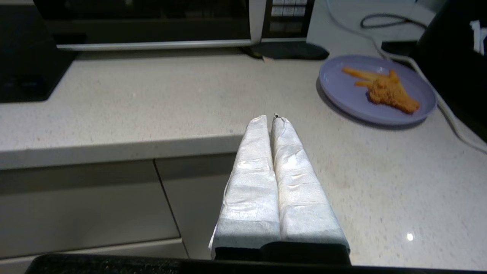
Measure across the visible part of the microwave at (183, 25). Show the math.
Physical size ≈ 48.1 cm
Endpoints: (45, 25), (308, 25)
Size in the image = 308 − 45 = 263 px
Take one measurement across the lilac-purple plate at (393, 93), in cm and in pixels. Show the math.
Physical size ≈ 19.8 cm
Endpoints: (319, 78), (436, 103)
Size in the image = √((436 − 319)² + (103 − 78)²) = 120 px
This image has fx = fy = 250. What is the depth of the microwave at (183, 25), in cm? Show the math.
Distance from the camera = focal length × physical size ÷ size in the image = 250 × 48.1 ÷ 263 = 45.7 cm
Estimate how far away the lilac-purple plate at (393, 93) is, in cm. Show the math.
Distance from the camera = focal length × physical size ÷ size in the image = 250 × 19.8 ÷ 120 = 41.2 cm
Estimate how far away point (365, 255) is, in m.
0.252
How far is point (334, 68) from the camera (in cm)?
49.1
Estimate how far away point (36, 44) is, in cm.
51.2
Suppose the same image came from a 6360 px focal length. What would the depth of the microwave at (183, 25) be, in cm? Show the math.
Distance from the camera = focal length × physical size ÷ size in the image = 6360 × 48.1 ÷ 263 = 1163.2 cm
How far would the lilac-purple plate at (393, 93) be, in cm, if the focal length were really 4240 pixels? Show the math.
Distance from the camera = focal length × physical size ÷ size in the image = 4240 × 19.8 ÷ 120 = 699.6 cm
